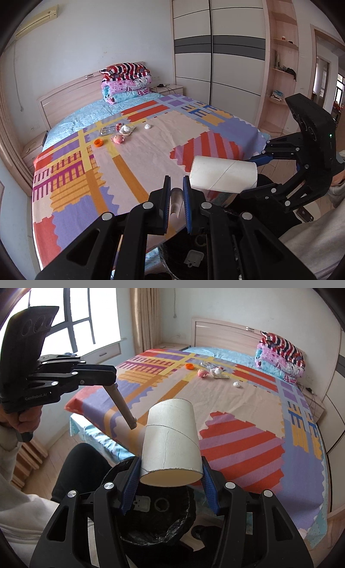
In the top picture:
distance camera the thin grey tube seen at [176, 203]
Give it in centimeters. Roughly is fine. Roughly 12 centimeters.
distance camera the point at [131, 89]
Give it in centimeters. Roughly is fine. Roughly 155 centimeters.
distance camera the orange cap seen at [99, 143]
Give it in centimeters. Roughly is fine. Roughly 38 centimeters.
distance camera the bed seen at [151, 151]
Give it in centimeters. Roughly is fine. Roughly 35 centimeters.
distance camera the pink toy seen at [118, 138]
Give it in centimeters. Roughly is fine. Roughly 37 centimeters.
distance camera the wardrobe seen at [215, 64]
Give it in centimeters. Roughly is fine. Roughly 165 centimeters.
